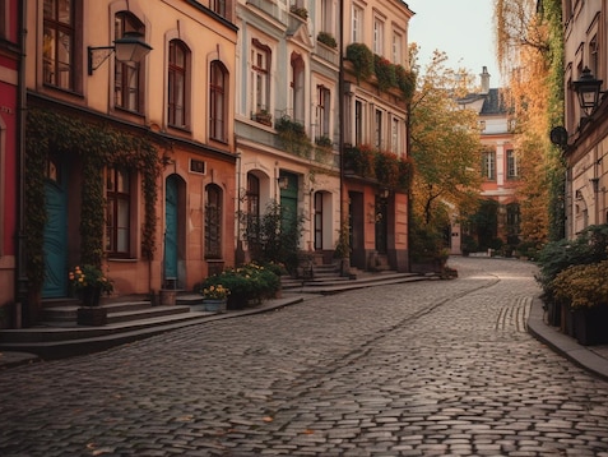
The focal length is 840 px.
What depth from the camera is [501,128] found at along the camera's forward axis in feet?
228

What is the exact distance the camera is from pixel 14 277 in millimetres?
13297

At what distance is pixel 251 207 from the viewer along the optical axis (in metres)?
24.1

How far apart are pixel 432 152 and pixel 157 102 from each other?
2644 cm

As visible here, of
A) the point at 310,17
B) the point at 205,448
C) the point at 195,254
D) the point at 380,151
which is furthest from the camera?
the point at 380,151

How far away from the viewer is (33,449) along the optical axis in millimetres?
6137

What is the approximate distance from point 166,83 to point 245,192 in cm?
468

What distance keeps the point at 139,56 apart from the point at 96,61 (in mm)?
1893

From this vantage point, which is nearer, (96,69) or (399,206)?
(96,69)

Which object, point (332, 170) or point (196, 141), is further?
point (332, 170)

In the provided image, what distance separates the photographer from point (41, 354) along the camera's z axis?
38.4 feet

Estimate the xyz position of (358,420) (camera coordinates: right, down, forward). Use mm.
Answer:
(457, 1599, 7006)

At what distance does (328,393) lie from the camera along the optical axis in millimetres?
8356

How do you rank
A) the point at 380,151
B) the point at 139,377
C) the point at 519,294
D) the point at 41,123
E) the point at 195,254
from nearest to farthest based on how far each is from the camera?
1. the point at 139,377
2. the point at 41,123
3. the point at 195,254
4. the point at 519,294
5. the point at 380,151

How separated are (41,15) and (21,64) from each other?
4.38 feet

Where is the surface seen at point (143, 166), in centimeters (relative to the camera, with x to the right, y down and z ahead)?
(-329, -127, 1732)

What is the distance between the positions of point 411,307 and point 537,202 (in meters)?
29.5

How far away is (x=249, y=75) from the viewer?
23.0 meters

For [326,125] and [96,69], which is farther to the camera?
[326,125]

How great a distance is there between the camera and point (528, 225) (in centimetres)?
4838

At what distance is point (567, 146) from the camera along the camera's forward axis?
76.9ft

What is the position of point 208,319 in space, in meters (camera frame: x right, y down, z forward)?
(-1.79, 1.71, 15.82)

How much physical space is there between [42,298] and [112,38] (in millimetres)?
5387
